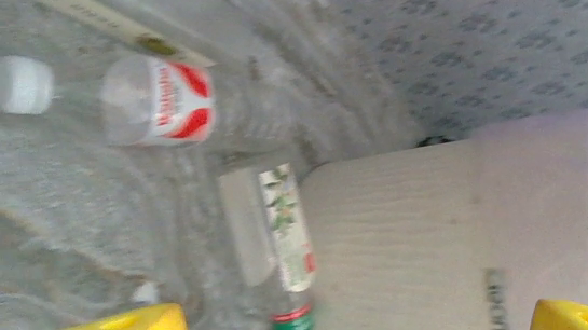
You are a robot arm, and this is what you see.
If the bottle near <159, 101> is struck on the side facing toward the white printed label near <278, 184>, which way does it get knocked from the camera's view, right or left?
left
To set a sponge in the opposite half of the image from the bottle near <159, 101>, should the robot put it in the left or right half?
right
